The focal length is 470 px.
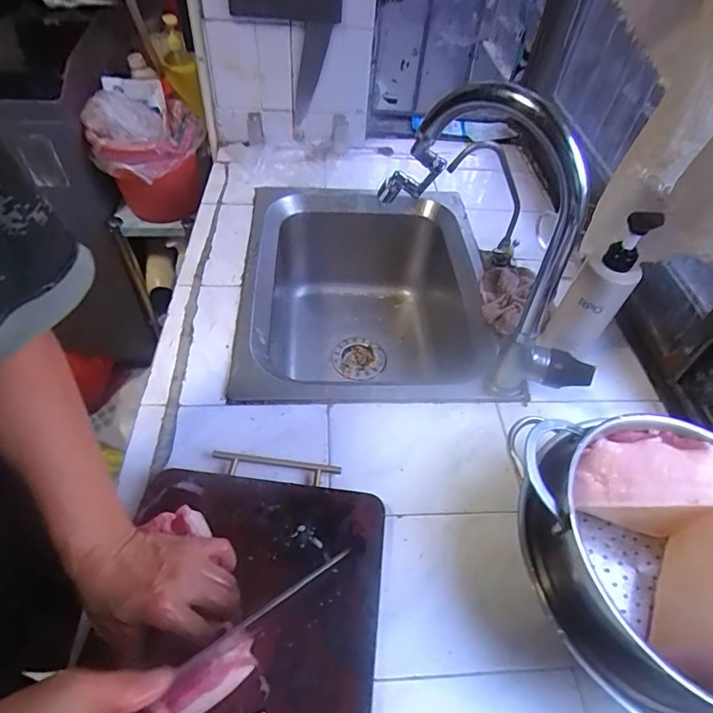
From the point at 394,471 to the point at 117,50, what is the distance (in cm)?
115.8

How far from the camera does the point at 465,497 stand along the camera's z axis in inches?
21.25

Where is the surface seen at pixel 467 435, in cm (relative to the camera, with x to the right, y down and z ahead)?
(13.8, 9.9, 58.6)

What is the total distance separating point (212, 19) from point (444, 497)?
882mm

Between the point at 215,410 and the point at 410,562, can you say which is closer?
the point at 410,562

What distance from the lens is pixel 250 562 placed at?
0.462 m

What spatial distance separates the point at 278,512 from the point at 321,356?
1.527 feet

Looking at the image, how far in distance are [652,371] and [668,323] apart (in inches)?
2.88

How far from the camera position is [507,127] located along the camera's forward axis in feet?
3.333

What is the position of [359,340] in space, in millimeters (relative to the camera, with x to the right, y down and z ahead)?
(6, -31, 948)

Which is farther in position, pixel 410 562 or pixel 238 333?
pixel 238 333

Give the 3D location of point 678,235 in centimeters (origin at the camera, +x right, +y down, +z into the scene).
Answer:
(36.1, -13.5, 52.8)

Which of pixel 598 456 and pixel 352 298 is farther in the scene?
pixel 352 298

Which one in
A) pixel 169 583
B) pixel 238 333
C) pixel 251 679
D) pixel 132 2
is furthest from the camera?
pixel 132 2

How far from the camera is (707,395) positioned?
594mm

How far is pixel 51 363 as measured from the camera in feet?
1.190

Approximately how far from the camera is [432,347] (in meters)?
0.923

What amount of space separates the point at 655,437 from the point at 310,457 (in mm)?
376

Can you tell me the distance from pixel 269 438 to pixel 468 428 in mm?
249

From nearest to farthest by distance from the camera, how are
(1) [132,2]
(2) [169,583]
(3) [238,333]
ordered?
(2) [169,583]
(3) [238,333]
(1) [132,2]

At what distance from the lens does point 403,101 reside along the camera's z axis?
3.440 feet

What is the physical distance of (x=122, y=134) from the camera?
3.032ft

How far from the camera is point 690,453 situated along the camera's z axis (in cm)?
47.2
